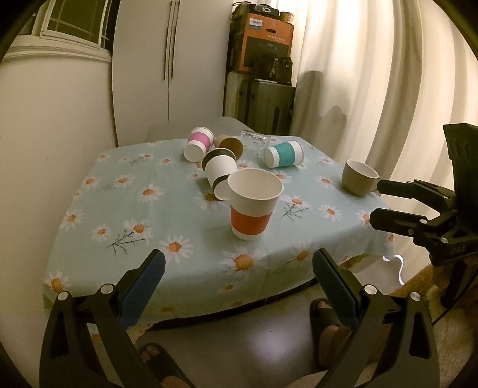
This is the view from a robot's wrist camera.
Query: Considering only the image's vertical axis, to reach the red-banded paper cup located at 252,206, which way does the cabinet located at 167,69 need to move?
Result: down
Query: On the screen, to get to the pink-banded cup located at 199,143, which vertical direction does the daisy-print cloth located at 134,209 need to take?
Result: up
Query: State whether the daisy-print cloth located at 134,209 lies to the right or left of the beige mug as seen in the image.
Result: left
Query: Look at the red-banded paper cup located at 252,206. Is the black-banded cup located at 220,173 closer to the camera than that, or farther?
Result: farther
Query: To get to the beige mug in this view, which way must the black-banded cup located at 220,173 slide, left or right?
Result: right
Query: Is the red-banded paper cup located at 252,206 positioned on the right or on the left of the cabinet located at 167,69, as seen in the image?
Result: right
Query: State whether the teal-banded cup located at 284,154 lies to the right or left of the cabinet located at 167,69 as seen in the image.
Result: right
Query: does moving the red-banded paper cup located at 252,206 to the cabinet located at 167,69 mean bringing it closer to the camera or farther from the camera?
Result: farther
